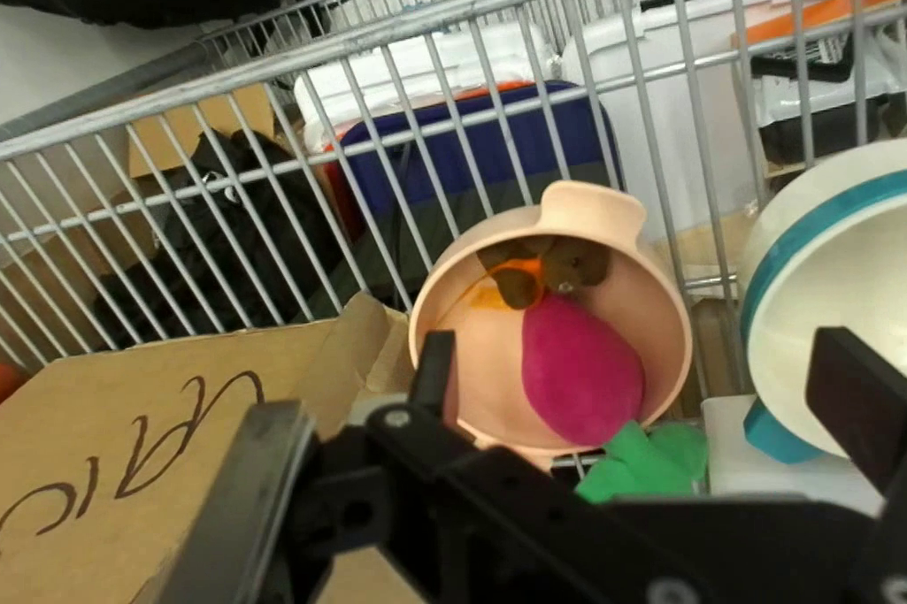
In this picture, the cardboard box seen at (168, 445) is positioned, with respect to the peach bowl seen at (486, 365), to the left.
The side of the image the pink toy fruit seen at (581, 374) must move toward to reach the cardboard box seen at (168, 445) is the left.
